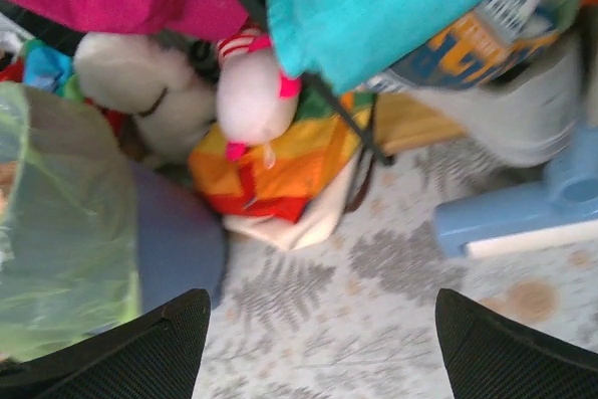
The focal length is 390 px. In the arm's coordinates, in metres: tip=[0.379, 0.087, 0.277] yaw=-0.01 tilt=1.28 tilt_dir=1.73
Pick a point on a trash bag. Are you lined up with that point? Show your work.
Trash bag: pixel (70, 286)
Where the gripper would land if it went straight down: (464, 349)
Error right in the image: about -0.290 m
Error up in the image: about 0.053 m
Image right, in the arm's axes = (cos(yaw), sin(yaw)) = (cos(-0.01), sin(-0.01)) = (1.000, -0.010)
Image up, in the arm's axes = (-sin(yaw), cos(yaw)) = (0.010, 1.000)
Move = error right * image right + error up * image up = -0.290 * (1.000, -0.010) + 0.053 * (0.010, 1.000) = (-0.289, 0.056) m
Goal = tip + move = (0.379, 0.087) + (-0.289, 0.056) = (0.090, 0.143) m
Distance to move = sqrt((-0.289)^2 + 0.056^2) = 0.294 m
Lined up (within 0.02 m)? 0.294 >= 0.02, so no
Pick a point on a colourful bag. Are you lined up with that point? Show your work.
Colourful bag: pixel (264, 185)
Where the gripper would land if it went straight down: (464, 349)
Error right in the image: about -0.196 m
Error up in the image: about 0.199 m
Image right, in the arm's axes = (cos(yaw), sin(yaw)) = (cos(-0.01), sin(-0.01)) = (1.000, -0.010)
Image up, in the arm's axes = (-sin(yaw), cos(yaw)) = (0.010, 1.000)
Move = error right * image right + error up * image up = -0.196 * (1.000, -0.010) + 0.199 * (0.010, 1.000) = (-0.194, 0.201) m
Goal = tip + move = (0.379, 0.087) + (-0.194, 0.201) = (0.185, 0.288) m
Distance to move = sqrt((-0.194)^2 + 0.201^2) = 0.279 m
Lined up (within 0.02 m)? 0.279 >= 0.02, so no
